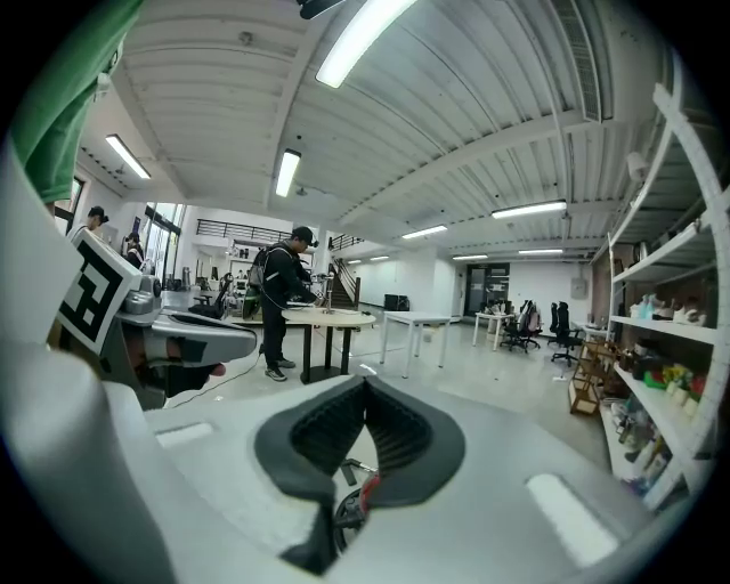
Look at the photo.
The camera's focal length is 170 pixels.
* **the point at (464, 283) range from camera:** 5340 mm
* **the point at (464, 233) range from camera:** 4182 mm
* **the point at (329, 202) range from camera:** 3493 mm
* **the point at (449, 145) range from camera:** 1605 mm
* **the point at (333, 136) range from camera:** 1673 mm
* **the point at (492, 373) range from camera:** 2067 mm
